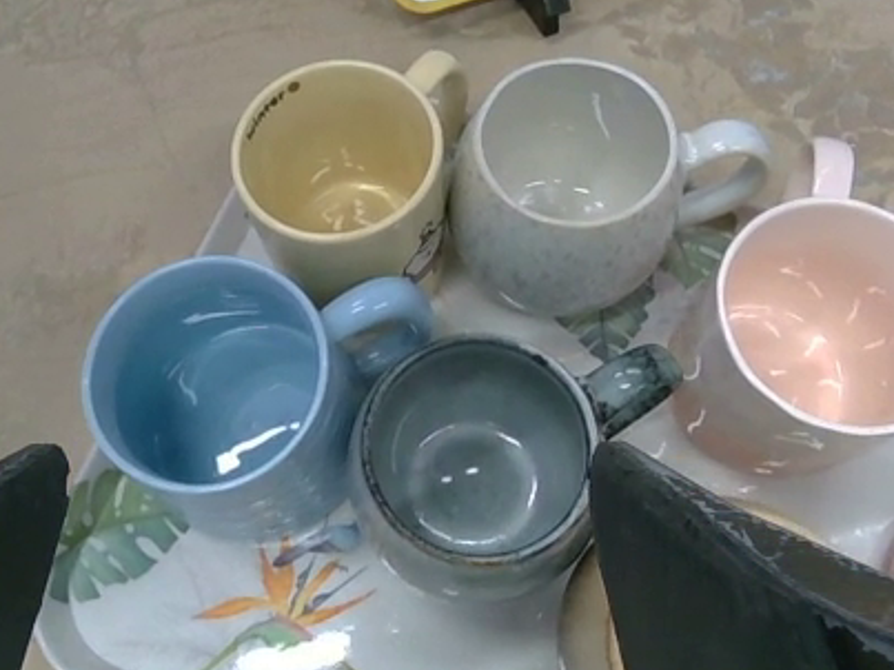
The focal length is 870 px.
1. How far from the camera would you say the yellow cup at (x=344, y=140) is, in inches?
15 inches.
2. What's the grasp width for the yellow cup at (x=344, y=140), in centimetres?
8 centimetres.
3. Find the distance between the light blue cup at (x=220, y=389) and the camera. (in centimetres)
38 centimetres.
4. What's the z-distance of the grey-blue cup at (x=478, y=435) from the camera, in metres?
0.36 metres.
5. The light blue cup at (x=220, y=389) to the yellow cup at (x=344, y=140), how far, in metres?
0.12 metres.
